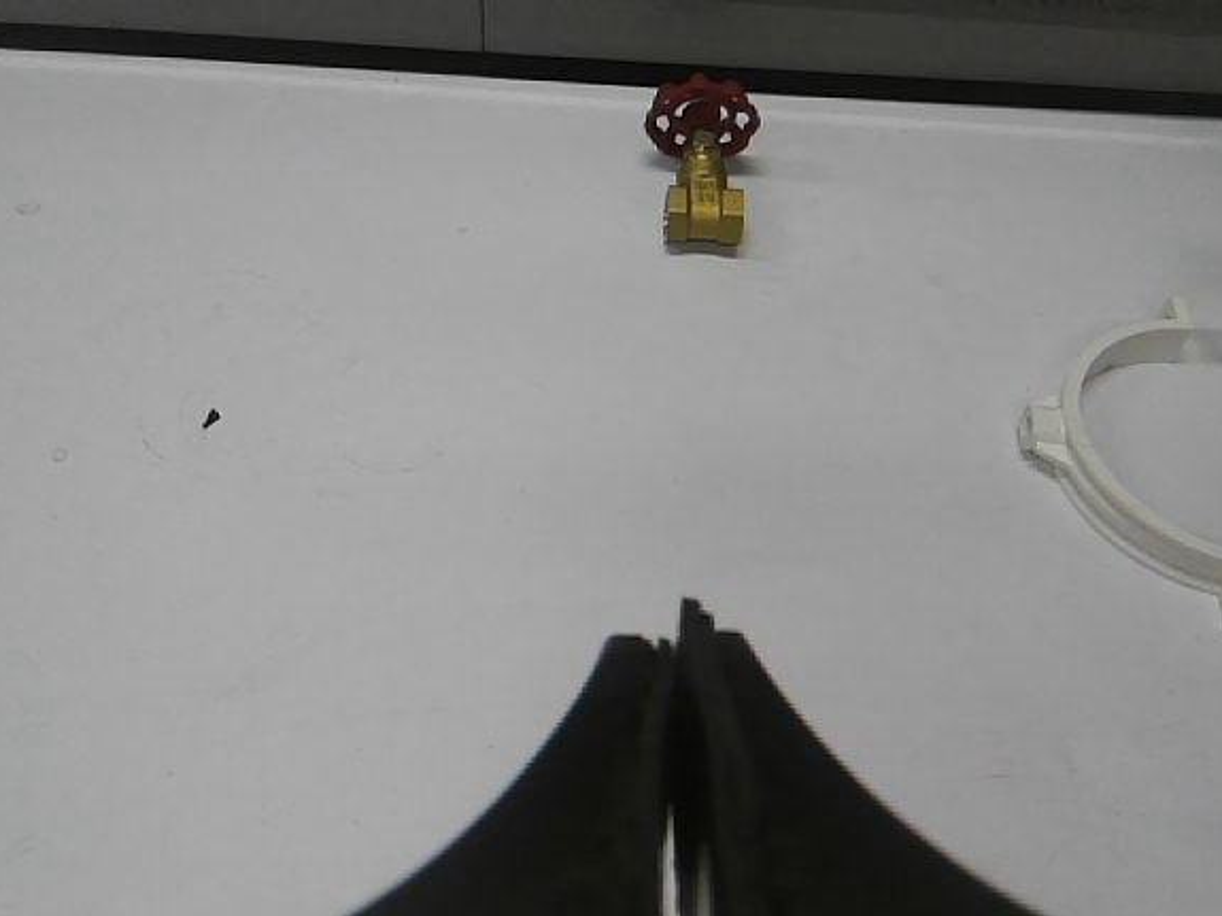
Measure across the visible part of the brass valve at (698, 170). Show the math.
Actual span ~ 7.4 cm
Edges: (694, 238), (705, 77)
Apparent span = sqrt((705 - 694)**2 + (238 - 77)**2) = 161 px
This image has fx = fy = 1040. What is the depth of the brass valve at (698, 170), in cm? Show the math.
Depth = focal length * actual span / apparent span = 1040 * 7.4 / 161 = 47.8 cm
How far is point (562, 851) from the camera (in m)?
0.075
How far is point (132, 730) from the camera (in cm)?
31.9
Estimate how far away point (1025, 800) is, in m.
0.324
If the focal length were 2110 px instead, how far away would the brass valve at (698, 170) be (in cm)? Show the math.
Depth = focal length * actual span / apparent span = 2110 * 7.4 / 161 = 97.0 cm
